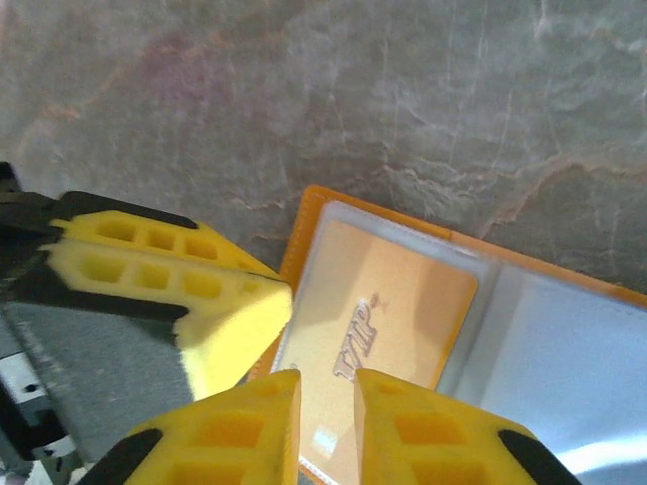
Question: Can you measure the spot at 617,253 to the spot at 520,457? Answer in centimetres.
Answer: 7.1 cm

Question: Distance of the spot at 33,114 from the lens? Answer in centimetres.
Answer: Its depth is about 32.8 cm.

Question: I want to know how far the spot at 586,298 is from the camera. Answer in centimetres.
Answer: That's 10.1 cm.

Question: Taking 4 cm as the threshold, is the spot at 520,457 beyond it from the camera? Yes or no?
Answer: Yes.

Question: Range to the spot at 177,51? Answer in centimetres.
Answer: The camera is 21.6 cm from the spot at 177,51.

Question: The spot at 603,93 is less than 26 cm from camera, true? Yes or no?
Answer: Yes.

